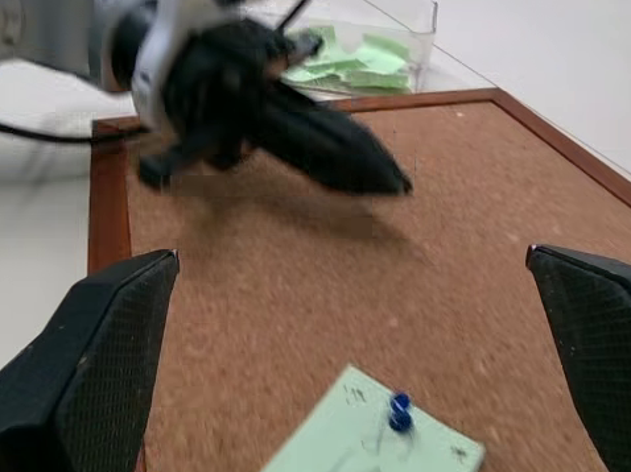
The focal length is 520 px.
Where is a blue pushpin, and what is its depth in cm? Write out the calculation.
Pixel: (399, 410)
Opposite edges: (400, 392), (400, 433)
Span in the image = 433 − 392 = 41 px
Physical span ≈ 1.3 cm
Distance from the camera = focal length × physical span ÷ span in the image = 520 × 1.3 ÷ 41 = 16.5 cm
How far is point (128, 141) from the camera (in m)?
0.299
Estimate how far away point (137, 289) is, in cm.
8.0
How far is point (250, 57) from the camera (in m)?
0.206
